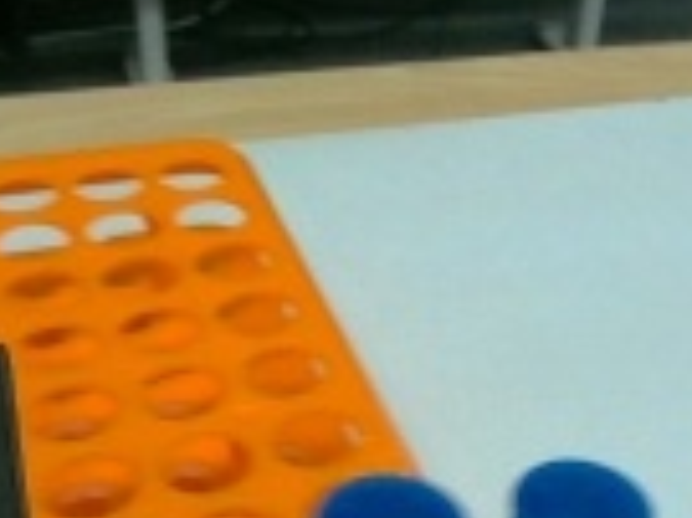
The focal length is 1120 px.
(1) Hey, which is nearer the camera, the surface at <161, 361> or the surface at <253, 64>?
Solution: The surface at <161, 361>.
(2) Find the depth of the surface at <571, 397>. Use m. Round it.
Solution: 0.32 meters.
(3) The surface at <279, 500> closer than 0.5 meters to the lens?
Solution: Yes.
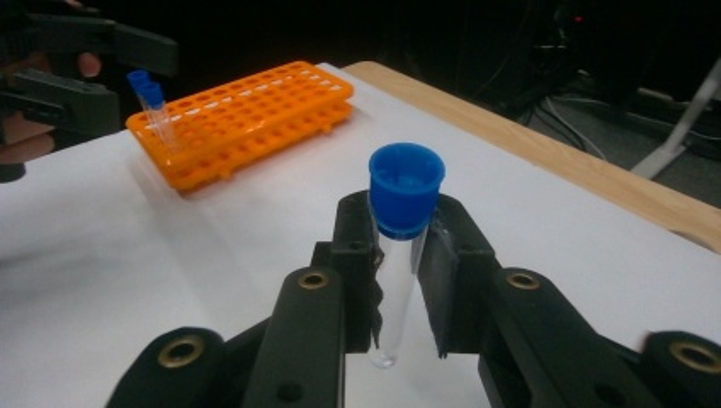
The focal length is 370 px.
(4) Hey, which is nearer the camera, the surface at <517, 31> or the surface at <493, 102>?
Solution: The surface at <517, 31>.
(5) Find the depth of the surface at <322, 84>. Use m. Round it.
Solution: 0.47 meters.
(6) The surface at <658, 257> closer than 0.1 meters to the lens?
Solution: No.
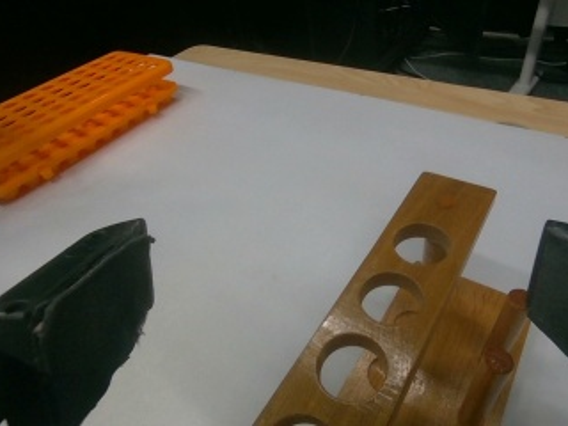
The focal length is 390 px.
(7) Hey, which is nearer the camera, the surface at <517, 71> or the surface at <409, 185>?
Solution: The surface at <409, 185>.
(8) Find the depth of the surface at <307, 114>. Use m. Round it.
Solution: 0.41 meters.
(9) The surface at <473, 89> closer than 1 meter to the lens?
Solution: Yes.
